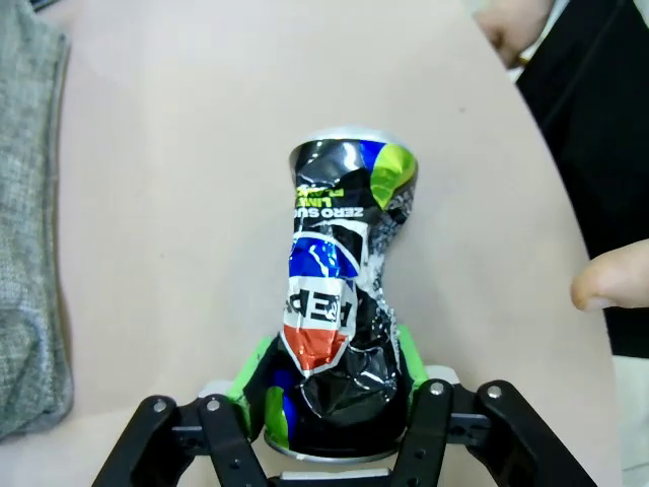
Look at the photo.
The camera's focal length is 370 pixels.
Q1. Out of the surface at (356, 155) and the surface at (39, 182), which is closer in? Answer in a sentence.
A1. The surface at (356, 155) is the nearer one.

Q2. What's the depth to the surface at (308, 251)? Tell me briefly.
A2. 4.6 inches or so.

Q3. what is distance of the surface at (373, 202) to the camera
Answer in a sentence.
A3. The camera is 4.7 inches from the surface at (373, 202).

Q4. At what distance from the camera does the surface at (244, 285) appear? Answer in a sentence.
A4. Its depth is about 6.5 inches.

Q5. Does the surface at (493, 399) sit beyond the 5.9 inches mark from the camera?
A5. No

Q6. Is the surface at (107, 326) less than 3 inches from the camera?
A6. No

